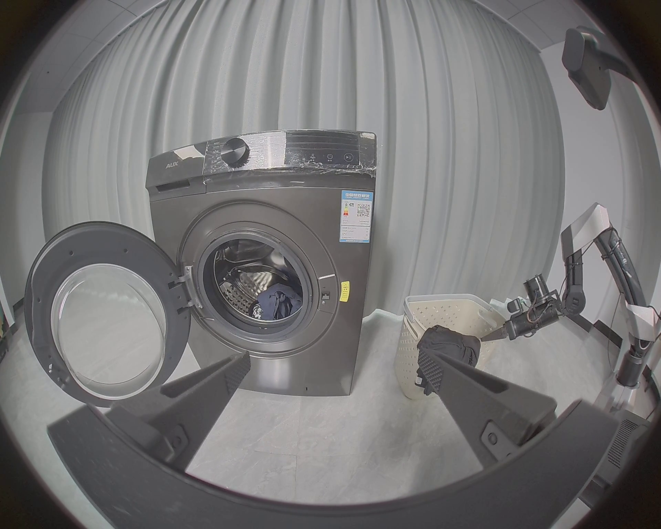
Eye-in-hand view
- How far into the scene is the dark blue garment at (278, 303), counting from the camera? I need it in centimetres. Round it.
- 60 cm
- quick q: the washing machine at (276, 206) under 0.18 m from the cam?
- no
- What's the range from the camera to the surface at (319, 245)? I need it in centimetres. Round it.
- 39 cm
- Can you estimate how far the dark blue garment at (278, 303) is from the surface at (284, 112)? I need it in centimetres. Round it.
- 91 cm
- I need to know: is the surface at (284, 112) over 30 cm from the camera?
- yes
